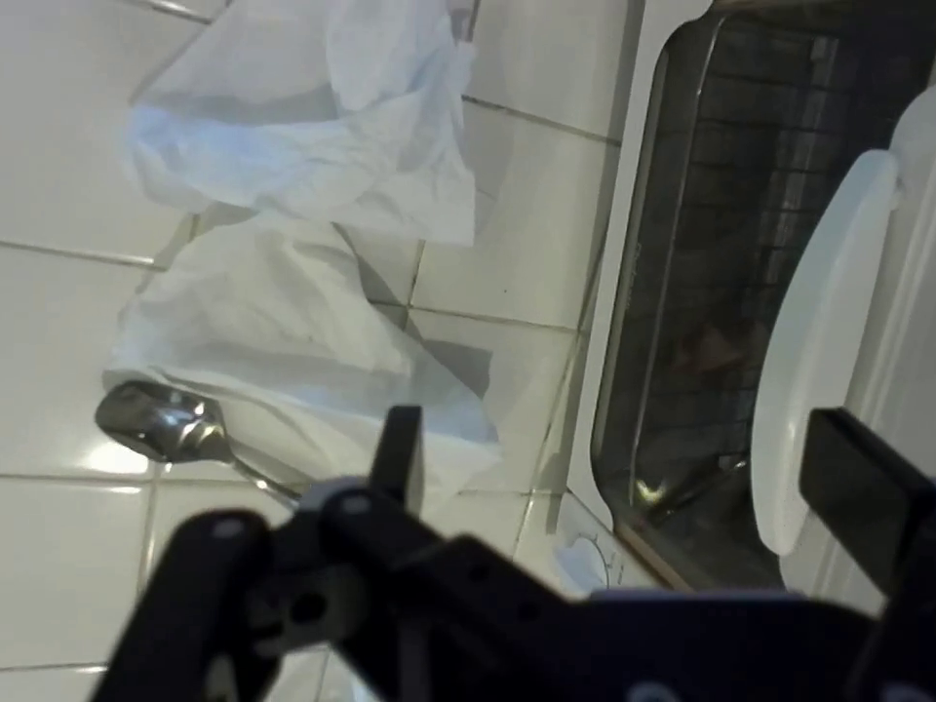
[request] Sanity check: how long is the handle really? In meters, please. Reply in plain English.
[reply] Estimated 0.140 metres.
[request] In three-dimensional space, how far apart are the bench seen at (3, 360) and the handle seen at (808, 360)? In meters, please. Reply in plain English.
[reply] Close to 0.337 metres.
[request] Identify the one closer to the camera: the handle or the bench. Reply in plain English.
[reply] I'd say the handle.
